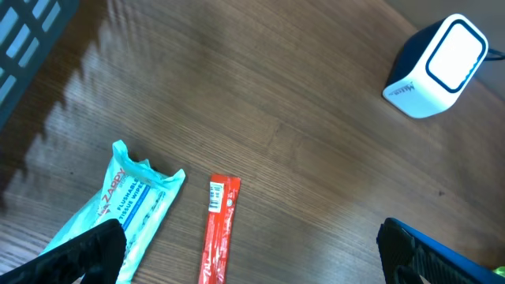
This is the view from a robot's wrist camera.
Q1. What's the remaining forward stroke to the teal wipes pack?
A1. The forward offset of the teal wipes pack from the gripper's fingertips along the tool axis is 12.3 centimeters.

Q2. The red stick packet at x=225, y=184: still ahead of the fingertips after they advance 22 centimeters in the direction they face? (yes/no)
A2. no

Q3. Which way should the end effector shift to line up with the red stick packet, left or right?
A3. In this image, the red stick packet sits on the gripper's left.

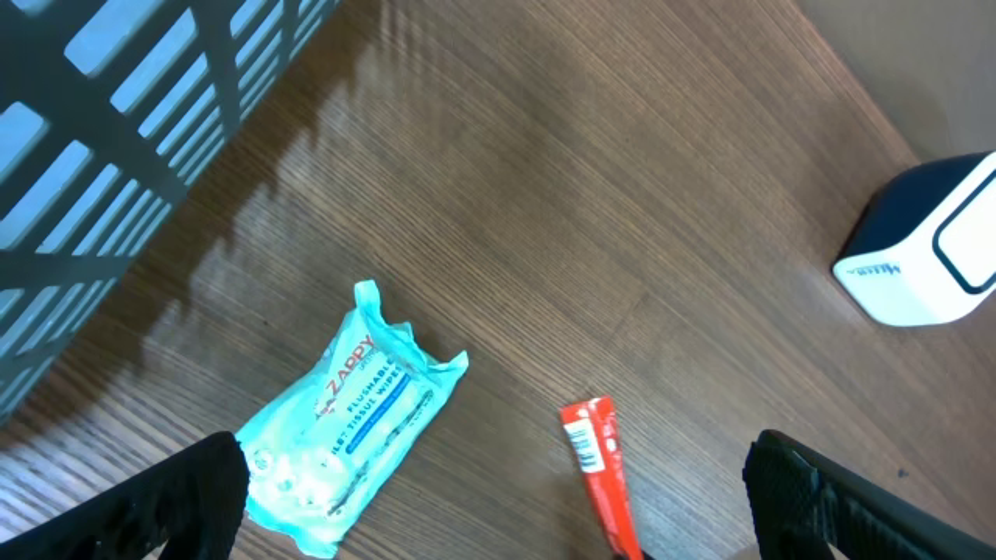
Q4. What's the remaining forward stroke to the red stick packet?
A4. The forward offset of the red stick packet from the gripper's fingertips along the tool axis is 18.4 centimeters.

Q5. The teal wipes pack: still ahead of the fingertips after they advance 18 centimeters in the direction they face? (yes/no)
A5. no

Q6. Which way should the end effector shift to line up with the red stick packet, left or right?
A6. In this image, the red stick packet sits on the gripper's right.

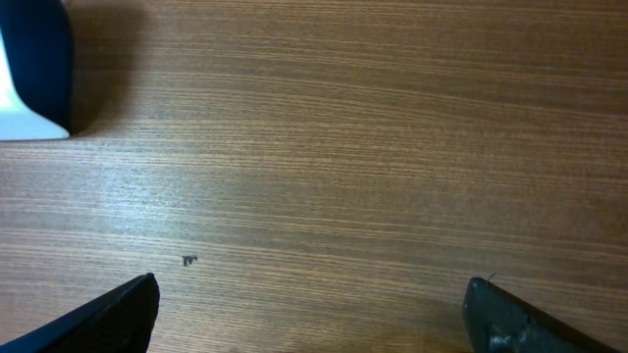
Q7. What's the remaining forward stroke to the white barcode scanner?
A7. The forward offset of the white barcode scanner from the gripper's fingertips along the tool axis is 16.6 centimeters.

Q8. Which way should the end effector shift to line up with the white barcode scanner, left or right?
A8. In this image, the white barcode scanner sits on the gripper's left.

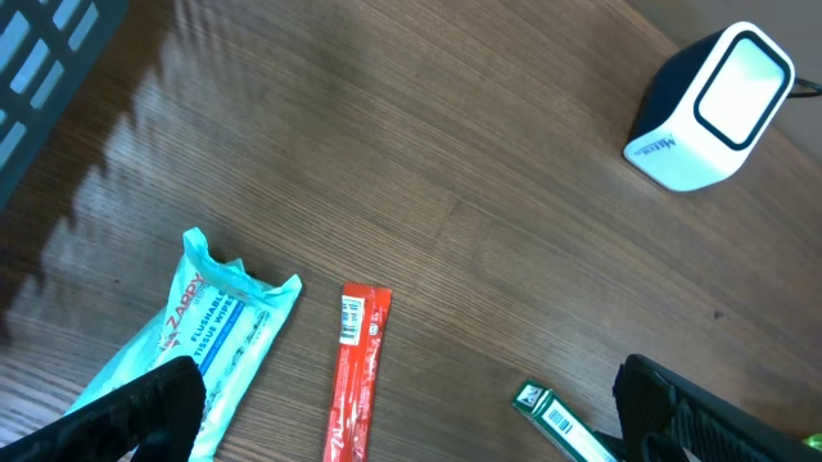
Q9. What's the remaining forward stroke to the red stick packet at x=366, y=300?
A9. The forward offset of the red stick packet from the gripper's fingertips along the tool axis is 17.4 centimeters.

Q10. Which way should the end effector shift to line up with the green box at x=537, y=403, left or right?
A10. In this image, the green box sits on the gripper's right.

